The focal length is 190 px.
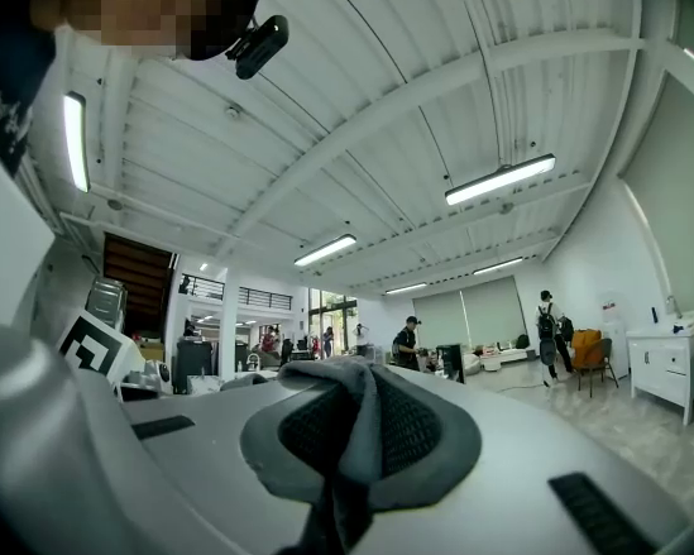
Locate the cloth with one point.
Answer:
(358,427)

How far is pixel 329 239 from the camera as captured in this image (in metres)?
3.113

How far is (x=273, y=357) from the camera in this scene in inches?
159.67

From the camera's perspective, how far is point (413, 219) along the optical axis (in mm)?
2598

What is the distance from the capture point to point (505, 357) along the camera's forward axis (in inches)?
152.44

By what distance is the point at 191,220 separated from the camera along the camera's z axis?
209.7cm

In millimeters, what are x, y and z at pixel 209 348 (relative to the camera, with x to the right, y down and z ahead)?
(-2354, 1203, 2841)

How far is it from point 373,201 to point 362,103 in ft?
3.904

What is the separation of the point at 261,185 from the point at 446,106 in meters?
1.933

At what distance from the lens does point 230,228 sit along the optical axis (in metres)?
2.619

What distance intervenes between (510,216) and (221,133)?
390.2 cm

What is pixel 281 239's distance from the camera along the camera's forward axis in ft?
10.016

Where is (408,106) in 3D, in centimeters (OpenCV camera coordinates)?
(38.9, -114.1, 97.1)

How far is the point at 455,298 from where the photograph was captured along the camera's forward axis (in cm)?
460.0

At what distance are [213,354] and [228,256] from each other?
71.04 inches

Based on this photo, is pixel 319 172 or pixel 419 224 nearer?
pixel 319 172

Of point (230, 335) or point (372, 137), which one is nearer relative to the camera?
point (372, 137)

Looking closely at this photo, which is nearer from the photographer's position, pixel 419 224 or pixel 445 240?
pixel 419 224
